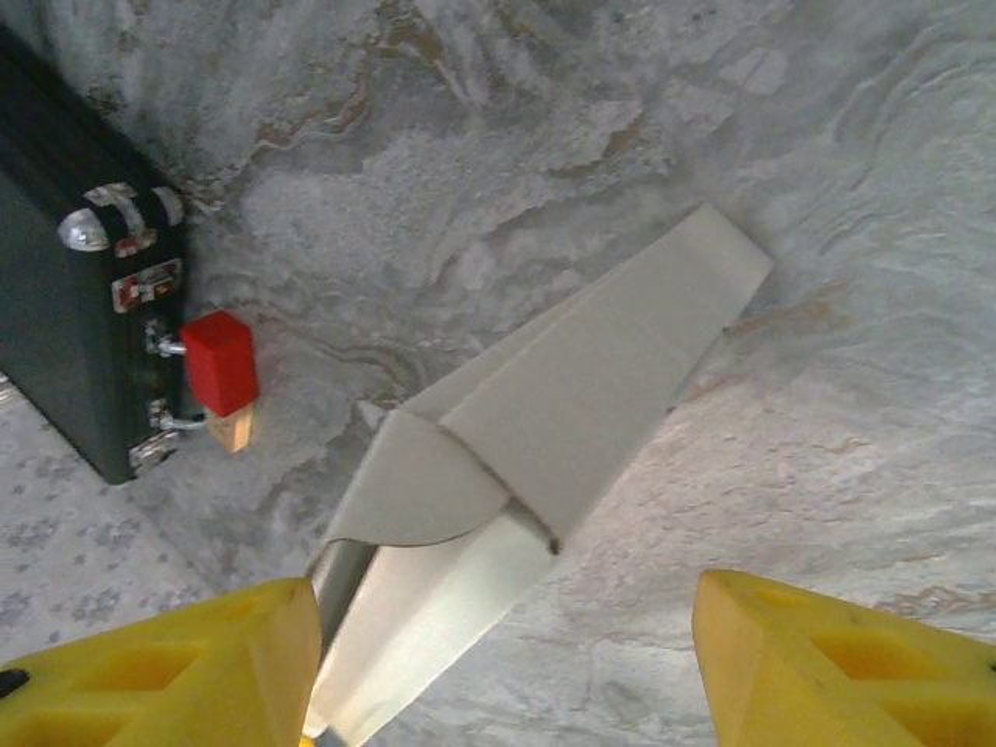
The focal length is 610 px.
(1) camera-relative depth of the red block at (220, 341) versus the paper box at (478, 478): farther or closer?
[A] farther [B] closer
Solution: A
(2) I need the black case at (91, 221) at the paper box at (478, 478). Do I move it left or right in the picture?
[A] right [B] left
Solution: A
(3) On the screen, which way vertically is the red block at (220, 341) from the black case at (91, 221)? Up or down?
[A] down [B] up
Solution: A
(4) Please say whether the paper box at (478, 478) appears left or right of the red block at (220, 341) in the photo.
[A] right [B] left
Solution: A
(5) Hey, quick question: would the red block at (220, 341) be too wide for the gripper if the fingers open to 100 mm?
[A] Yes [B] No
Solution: B
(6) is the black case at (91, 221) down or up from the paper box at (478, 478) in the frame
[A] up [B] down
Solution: A
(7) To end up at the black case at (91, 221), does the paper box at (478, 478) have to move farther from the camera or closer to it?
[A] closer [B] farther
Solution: B
